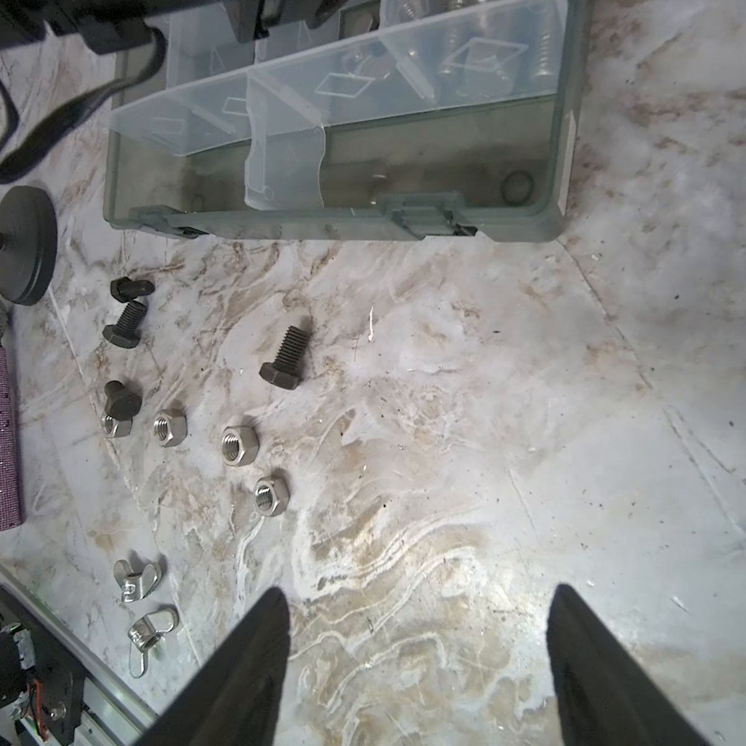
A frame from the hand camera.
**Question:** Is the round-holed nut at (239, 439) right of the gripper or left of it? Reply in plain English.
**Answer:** Aligning the TCP with the round-holed nut at (239, 439) requires a shift to the left.

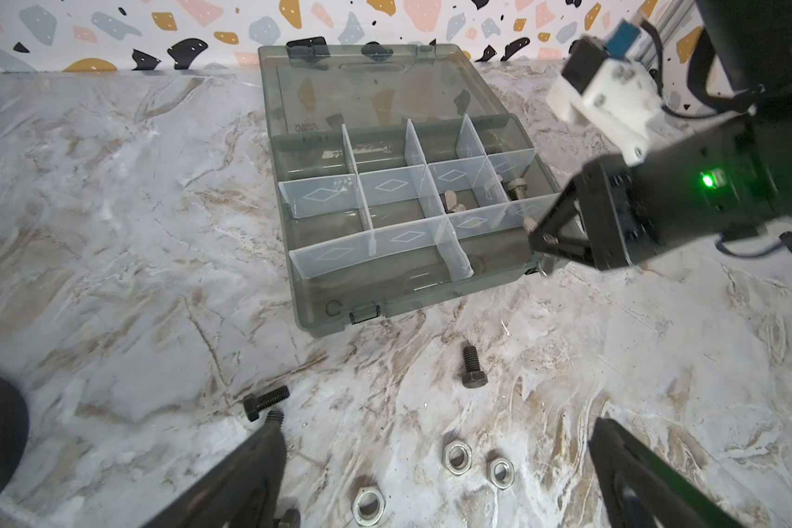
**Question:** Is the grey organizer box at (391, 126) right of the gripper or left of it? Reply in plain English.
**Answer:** Aligning the TCP with the grey organizer box at (391, 126) requires a shift to the left.

